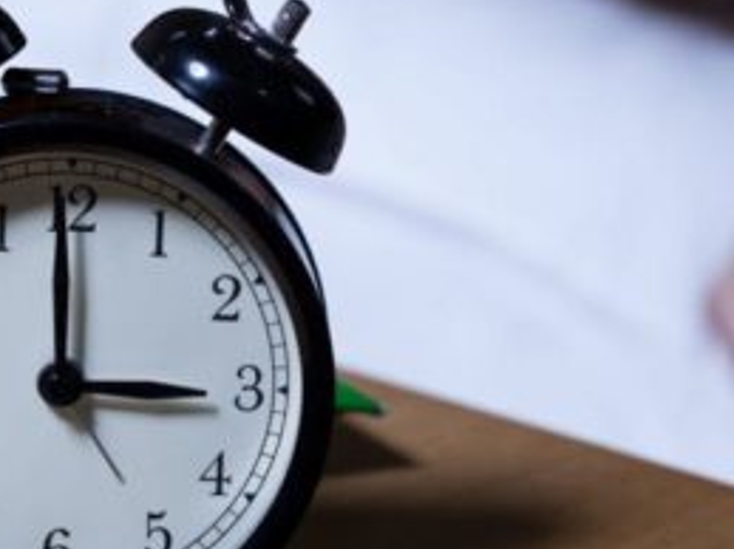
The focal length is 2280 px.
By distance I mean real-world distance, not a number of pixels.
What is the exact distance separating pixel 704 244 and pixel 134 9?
0.35 metres

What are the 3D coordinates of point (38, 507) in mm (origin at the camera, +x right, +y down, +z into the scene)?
(-83, 59, 590)

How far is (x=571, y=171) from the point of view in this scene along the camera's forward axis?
4.21 feet

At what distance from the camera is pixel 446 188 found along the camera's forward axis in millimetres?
1283

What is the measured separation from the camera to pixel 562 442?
78 centimetres

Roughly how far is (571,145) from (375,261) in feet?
0.42

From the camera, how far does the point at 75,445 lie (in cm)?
59

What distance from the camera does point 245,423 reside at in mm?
592

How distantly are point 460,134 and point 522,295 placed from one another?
0.10 metres

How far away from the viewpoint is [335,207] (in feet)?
4.28

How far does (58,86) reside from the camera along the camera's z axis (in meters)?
0.58

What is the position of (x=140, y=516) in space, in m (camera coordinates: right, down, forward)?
(-0.06, 0.06, 0.59)

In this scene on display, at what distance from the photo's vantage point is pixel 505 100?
4.31ft

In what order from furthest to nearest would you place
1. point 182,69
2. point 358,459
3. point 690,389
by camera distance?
1. point 690,389
2. point 358,459
3. point 182,69

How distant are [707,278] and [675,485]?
1.79 ft

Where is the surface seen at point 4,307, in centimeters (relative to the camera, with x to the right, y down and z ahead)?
(-9, 1, 58)

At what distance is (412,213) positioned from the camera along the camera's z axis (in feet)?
4.23

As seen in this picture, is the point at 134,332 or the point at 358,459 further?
the point at 358,459

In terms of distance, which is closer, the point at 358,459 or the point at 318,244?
the point at 358,459

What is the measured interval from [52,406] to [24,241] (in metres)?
0.04

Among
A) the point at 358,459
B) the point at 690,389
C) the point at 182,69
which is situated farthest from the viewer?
the point at 690,389

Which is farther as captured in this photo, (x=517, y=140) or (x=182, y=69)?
(x=517, y=140)
